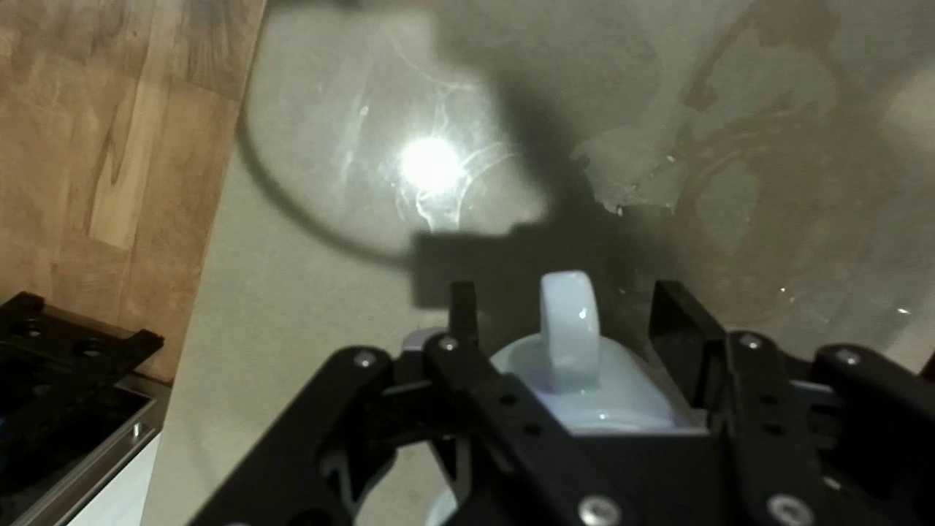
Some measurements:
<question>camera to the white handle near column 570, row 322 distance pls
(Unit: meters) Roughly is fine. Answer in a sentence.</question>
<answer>From the viewpoint of this photo, the white handle near column 570, row 322 is 0.14 meters away.</answer>
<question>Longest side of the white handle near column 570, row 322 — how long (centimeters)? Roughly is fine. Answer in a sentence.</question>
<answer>Judging from the image, the white handle near column 570, row 322 is about 3 centimeters long.</answer>
